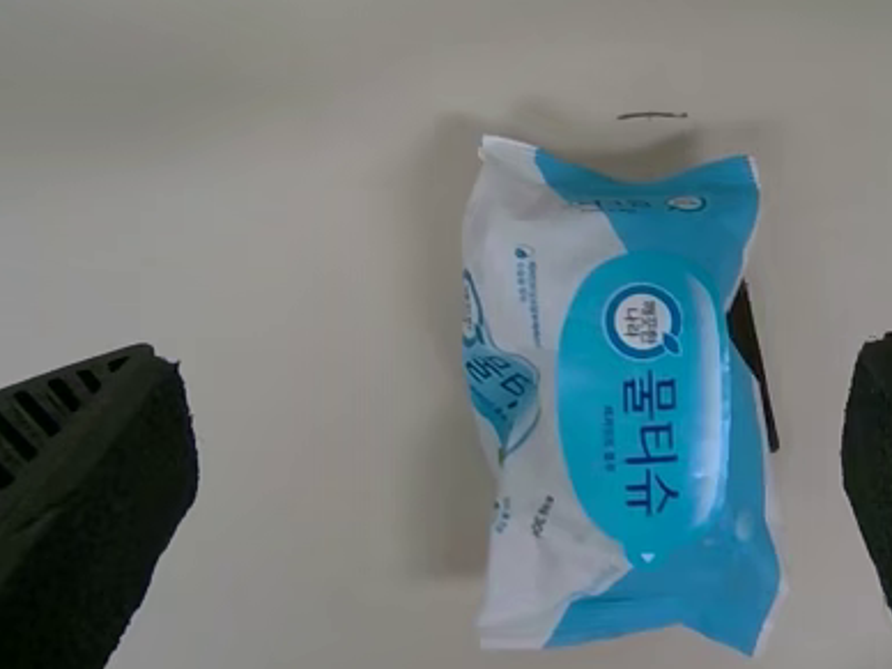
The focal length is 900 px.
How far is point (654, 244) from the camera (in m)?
0.232
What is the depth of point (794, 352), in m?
0.294
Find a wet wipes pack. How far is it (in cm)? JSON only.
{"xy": [614, 394], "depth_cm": 22.4}
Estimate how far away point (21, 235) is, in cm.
26.1
